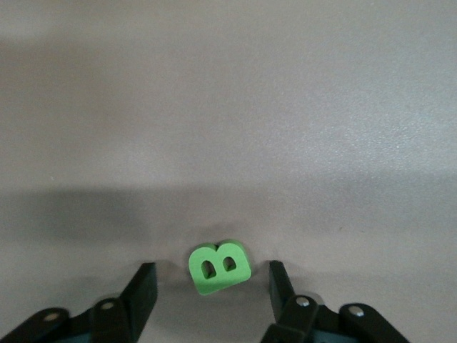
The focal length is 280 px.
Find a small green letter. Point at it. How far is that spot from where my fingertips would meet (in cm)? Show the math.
Where the fingertips would meet: pixel (212, 273), depth ≈ 16.4 cm
Small green letter: pixel (218, 268), depth ≈ 15.0 cm
Forward = object depth - fingertip depth = 15.0 - 16.4 = -1.4 cm
Right of the fingertips ≈ 0.4 cm
Down from the fingertips ≈ -0.8 cm
Distance = √(forward² + right² + down²) = √((-1.4)² + 0.4² + (-0.8)²) = 1.7 cm
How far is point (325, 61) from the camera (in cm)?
15.3
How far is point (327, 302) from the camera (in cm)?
15.2
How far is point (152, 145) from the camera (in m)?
0.162
